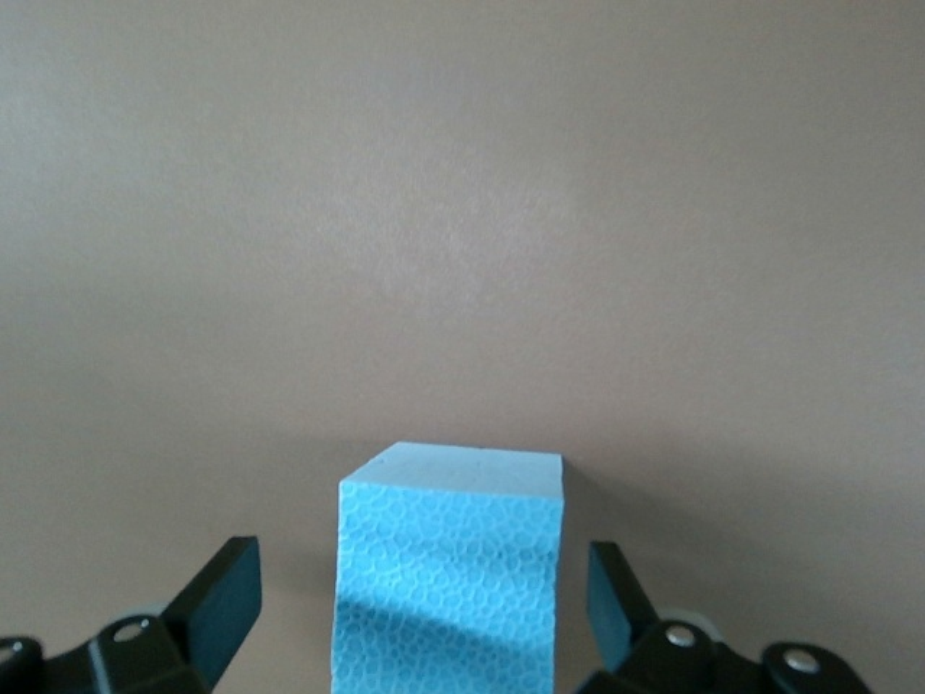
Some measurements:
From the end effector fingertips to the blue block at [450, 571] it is 0.9 inches.
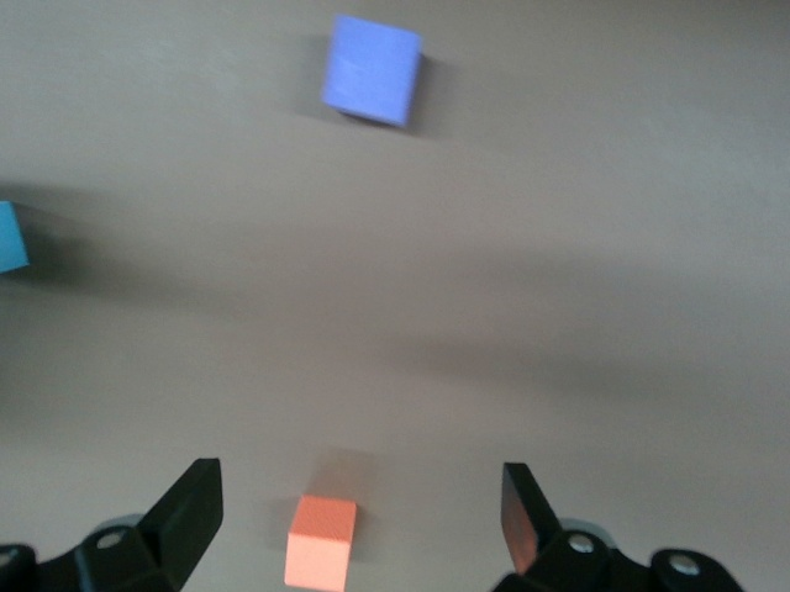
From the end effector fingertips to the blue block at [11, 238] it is 17.5 inches.
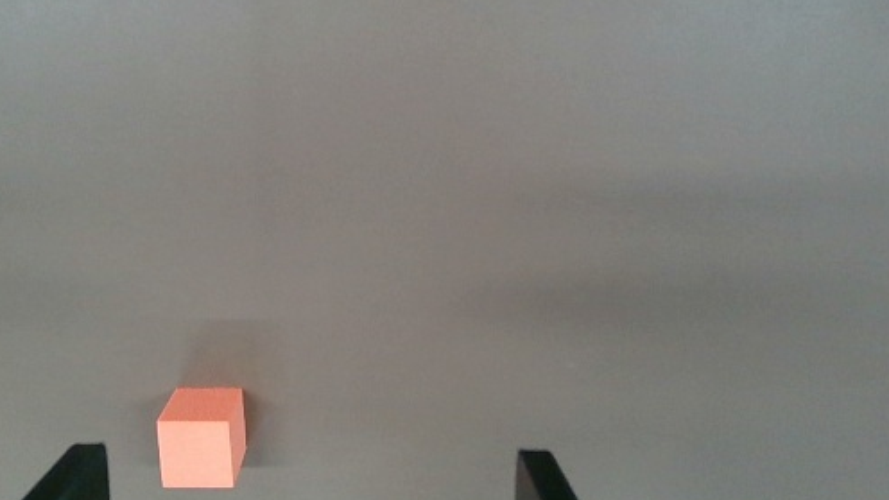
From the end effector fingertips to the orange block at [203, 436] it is 17.4 inches.
